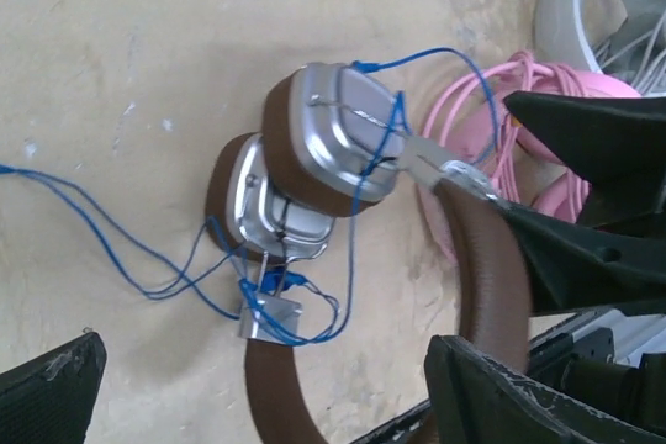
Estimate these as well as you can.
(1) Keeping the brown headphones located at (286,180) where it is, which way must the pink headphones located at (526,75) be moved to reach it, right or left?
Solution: left
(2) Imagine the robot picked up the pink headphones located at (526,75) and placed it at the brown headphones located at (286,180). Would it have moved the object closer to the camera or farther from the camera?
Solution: closer
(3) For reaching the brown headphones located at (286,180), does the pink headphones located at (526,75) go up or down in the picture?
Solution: down
